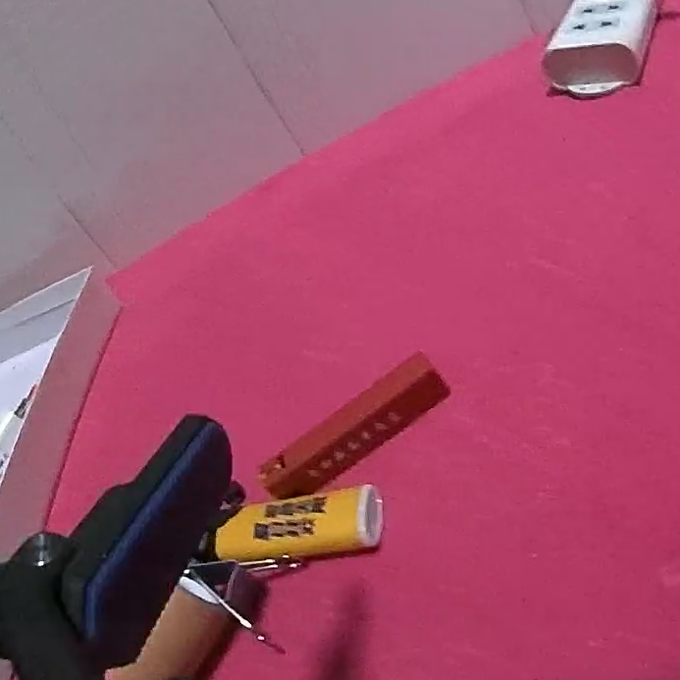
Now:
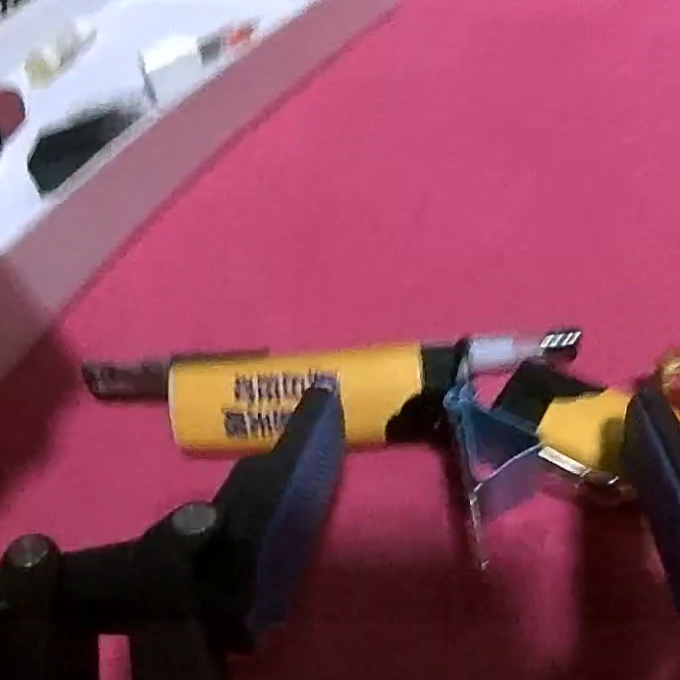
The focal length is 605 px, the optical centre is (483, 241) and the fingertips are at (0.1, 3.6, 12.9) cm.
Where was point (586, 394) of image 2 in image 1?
[232, 517]
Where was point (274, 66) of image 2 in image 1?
[58, 398]
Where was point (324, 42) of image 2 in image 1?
[84, 361]
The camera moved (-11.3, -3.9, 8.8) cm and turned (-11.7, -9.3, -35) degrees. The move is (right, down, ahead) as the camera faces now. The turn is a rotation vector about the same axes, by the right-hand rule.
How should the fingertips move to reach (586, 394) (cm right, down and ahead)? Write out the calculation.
Same point in image 1: (232, 517)
Lens distortion: too large to triangulate
Depth by eye ≈ 13.7 cm
Right of the camera ≈ 2.4 cm
Down from the camera ≈ 3.6 cm
Offset = (right, down, depth) − fingertips = (2.4, 3.6, 13.7) − (0.1, 3.6, 12.9) = (2.3, 0.0, 0.8) cm
Is that point where the fingertips would close? maybe
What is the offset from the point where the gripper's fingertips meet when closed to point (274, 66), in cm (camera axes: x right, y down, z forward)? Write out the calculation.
Same point in image 1: (58, 398)
Lens distortion: too large to triangulate
Depth by eye ≈ 23.8 cm
Right of the camera ≈ -8.9 cm
Down from the camera ≈ -7.4 cm
Offset = (right, down, depth) − fingertips = (-8.9, -7.4, 23.8) − (0.1, 3.6, 12.9) = (-9.0, -11.0, 10.9) cm
Is that point where the fingertips would close? no
